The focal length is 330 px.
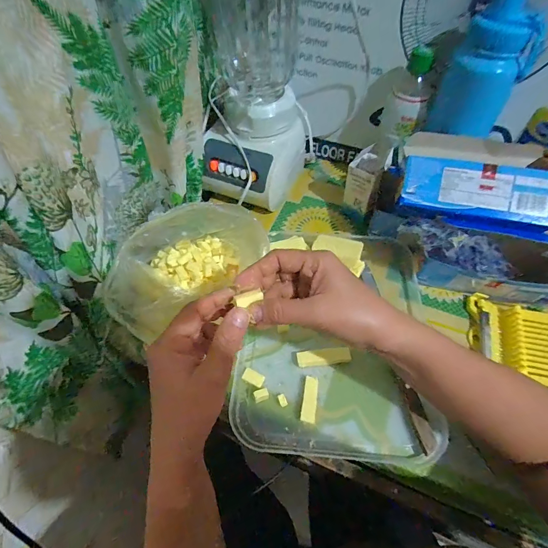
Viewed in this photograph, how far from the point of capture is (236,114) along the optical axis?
0.493m

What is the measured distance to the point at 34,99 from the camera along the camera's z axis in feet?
0.810

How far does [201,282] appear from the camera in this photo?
0.399 meters

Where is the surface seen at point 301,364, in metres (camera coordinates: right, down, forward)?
(0.034, 0.112, 0.412)

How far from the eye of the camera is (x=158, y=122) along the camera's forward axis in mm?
369

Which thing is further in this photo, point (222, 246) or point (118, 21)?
point (222, 246)

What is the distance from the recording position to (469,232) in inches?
15.79

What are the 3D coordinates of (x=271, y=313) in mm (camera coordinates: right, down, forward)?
(-2, 32, 265)

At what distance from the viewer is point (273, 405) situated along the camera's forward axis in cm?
38.8

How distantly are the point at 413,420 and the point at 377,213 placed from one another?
0.295 m

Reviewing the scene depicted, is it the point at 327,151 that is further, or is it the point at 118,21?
the point at 327,151

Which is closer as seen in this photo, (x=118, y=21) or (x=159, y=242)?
(x=118, y=21)

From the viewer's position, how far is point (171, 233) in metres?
0.405

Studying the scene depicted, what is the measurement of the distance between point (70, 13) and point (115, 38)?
77mm

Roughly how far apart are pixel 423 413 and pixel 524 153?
352mm

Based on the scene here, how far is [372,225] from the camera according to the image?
1.743 ft

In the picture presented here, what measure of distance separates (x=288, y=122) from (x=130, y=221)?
290 mm

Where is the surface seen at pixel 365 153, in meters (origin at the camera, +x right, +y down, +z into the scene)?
(0.138, -0.182, 0.498)

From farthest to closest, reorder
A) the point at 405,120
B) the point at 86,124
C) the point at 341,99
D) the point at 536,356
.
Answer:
the point at 341,99 → the point at 405,120 → the point at 536,356 → the point at 86,124

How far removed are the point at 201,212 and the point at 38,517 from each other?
46.2 centimetres

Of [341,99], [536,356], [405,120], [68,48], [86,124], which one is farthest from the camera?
[341,99]

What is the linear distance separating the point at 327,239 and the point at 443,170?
170 millimetres

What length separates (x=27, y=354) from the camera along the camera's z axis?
1.132ft
